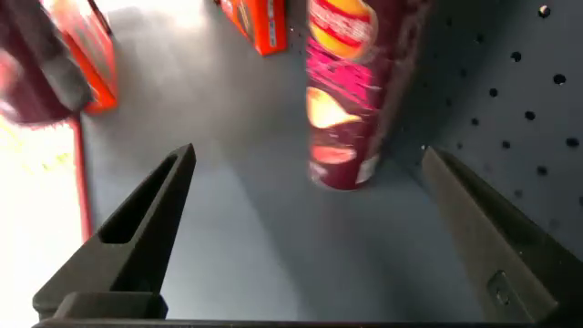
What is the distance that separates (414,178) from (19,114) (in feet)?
1.096

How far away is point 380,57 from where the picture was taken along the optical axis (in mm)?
175

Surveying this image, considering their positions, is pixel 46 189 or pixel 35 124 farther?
pixel 46 189

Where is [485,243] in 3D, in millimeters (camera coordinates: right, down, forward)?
(57, 23, 86)

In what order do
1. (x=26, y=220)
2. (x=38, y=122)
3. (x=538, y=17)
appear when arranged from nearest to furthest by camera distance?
(x=538, y=17)
(x=38, y=122)
(x=26, y=220)

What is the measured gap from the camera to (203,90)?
38.9 cm

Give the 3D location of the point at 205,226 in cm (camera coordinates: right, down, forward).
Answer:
(-8.1, 5.8, 28.1)

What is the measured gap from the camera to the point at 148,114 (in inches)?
14.47

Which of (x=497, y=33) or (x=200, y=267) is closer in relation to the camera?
(x=497, y=33)

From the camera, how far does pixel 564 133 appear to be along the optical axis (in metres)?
0.167

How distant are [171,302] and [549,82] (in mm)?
298

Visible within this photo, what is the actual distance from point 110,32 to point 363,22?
0.487 meters

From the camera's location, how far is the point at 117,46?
0.466 m

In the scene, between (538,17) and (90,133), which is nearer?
(538,17)

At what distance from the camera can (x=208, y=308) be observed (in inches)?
9.31

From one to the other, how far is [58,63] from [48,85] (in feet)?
0.054

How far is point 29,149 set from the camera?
0.353m

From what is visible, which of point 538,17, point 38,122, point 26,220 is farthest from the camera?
point 26,220

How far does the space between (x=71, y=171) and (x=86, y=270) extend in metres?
0.327

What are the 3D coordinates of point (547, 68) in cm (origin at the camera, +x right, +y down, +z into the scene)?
(14.2, -5.4, 16.4)

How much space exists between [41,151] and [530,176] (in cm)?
48.1

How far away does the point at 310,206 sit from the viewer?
0.292 m

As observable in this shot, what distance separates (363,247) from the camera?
26.7 cm
